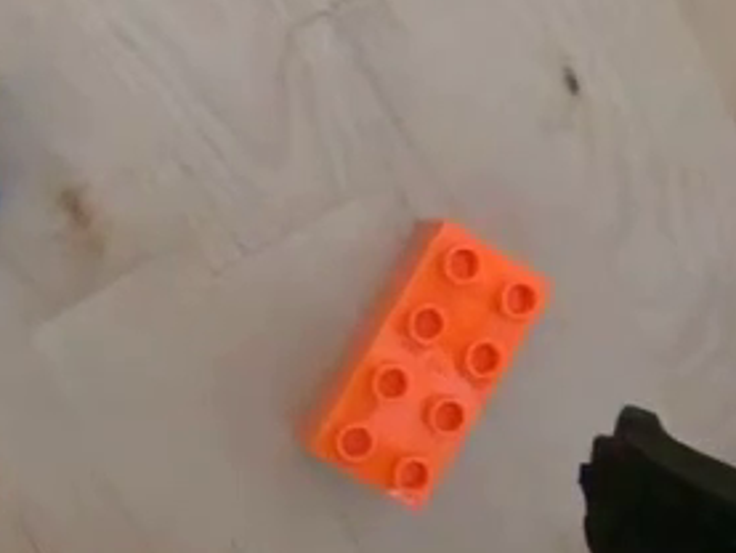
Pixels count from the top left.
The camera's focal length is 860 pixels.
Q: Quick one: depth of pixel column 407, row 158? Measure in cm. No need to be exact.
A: 22 cm
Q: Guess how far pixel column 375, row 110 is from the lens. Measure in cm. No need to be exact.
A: 22 cm
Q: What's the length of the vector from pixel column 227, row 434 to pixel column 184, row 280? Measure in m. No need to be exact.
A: 0.04 m
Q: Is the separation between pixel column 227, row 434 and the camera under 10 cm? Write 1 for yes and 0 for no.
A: 0
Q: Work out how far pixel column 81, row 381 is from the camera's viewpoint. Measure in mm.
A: 201 mm
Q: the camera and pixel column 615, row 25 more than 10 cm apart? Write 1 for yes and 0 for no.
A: 1
